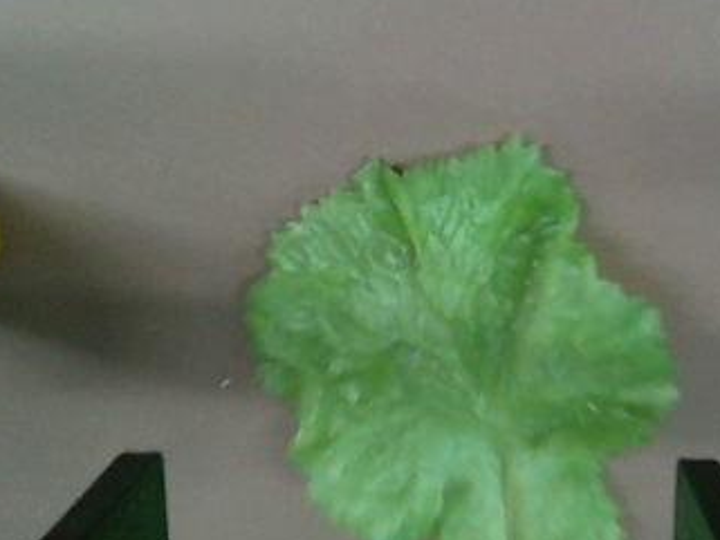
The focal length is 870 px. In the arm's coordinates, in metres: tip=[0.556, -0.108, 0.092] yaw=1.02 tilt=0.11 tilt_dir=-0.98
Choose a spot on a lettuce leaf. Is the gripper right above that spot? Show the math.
Lettuce leaf: at (463, 384)
Spot straight below the gripper: (458, 308)
Error right in the picture ≈ 0.001 m
Error up in the picture ≈ -0.024 m
Picture right, in the arm's axes = (cos(yaw), sin(yaw)) = (cos(1.02), sin(1.02)) = (0.523, 0.852)
Picture up, in the arm's axes = (-sin(yaw), cos(yaw)) = (-0.852, 0.523)
Move = error right · picture right + error up · picture up = 0.001 · (0.523, 0.852) + (-0.024) · (-0.852, 0.523) = (0.021, -0.012) m
Goal = tip + move = (0.556, -0.108) + (0.021, -0.012) = (0.577, -0.120) m
Length of the move = √(0.021² + (-0.012)²) = 0.024 m
Lined up (within 0.02 m)? 0.024 ≥ 0.02, so no
